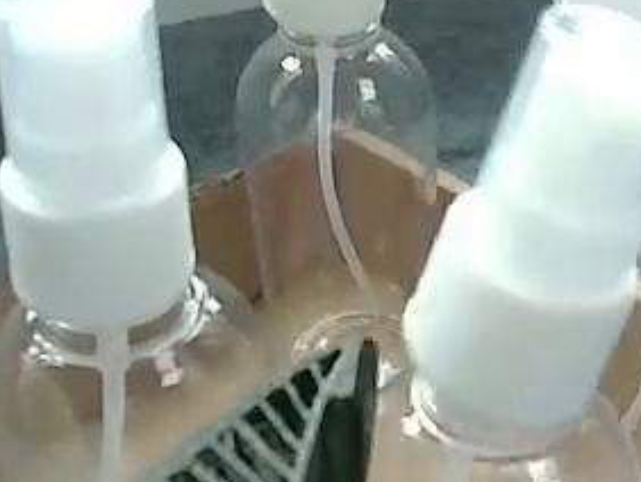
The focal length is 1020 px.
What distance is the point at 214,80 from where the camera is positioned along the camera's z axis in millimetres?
393

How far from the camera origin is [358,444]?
117 millimetres

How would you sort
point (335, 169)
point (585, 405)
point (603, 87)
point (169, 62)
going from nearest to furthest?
point (603, 87)
point (585, 405)
point (335, 169)
point (169, 62)

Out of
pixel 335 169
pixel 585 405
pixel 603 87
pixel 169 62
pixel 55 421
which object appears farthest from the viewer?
pixel 169 62

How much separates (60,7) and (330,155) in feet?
0.319

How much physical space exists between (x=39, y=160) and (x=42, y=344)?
0.032 m

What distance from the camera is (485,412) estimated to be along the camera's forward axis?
0.111 metres

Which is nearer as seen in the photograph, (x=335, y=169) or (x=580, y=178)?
(x=580, y=178)

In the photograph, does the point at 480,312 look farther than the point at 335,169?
No

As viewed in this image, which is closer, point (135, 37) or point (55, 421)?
point (135, 37)

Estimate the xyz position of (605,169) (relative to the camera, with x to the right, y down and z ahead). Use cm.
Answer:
(2.6, -0.6, 9.2)

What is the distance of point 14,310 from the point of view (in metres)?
0.154

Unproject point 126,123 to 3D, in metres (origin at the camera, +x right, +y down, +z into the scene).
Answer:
(-0.023, -0.014, 0.124)

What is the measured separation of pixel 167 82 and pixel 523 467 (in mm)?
299

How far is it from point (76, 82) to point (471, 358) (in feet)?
0.177

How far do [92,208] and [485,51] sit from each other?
0.993 feet

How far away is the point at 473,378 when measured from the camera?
0.358ft

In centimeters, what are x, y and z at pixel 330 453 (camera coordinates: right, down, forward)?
(0.1, 2.3, 11.5)

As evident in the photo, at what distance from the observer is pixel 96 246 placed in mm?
132

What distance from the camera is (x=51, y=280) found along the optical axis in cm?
13.5

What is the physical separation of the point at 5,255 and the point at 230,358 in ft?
0.173

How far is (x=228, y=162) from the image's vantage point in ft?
1.149

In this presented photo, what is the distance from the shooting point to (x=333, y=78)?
20.2 cm
